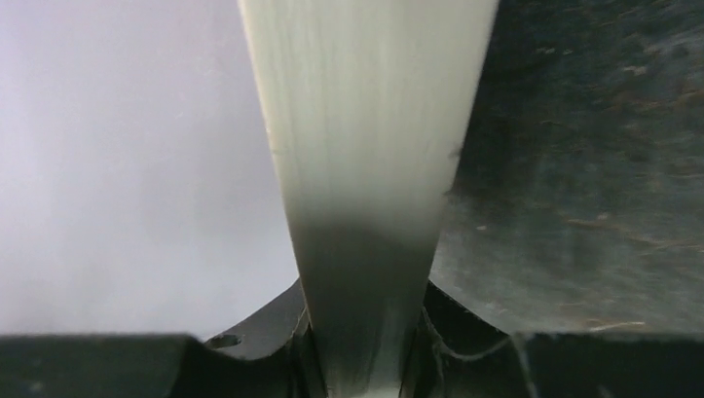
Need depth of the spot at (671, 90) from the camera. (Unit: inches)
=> 7.3 in
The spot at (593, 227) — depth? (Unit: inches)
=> 8.8 in
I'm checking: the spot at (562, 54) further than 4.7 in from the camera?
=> Yes
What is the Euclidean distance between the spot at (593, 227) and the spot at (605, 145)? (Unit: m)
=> 0.044 m
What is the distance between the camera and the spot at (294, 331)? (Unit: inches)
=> 3.1 in
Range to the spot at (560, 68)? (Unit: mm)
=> 241 mm
